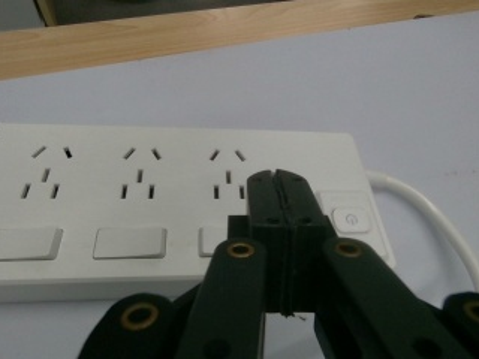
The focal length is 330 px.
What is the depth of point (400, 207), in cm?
19.8
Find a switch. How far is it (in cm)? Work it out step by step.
Location: (29, 243)
Opposite edges: (19, 230), (20, 260)
Size in pixels = sqrt((20 - 19)^2 + (260 - 230)^2) = 30 px
Physical size ≈ 1.3 cm
Depth = focal length * physical size / size in pixels = 330 * 1.3 / 30 = 14.3 cm
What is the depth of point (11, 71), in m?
0.26
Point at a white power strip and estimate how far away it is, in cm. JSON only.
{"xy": [75, 213], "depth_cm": 14.6}
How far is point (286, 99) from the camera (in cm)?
24.5
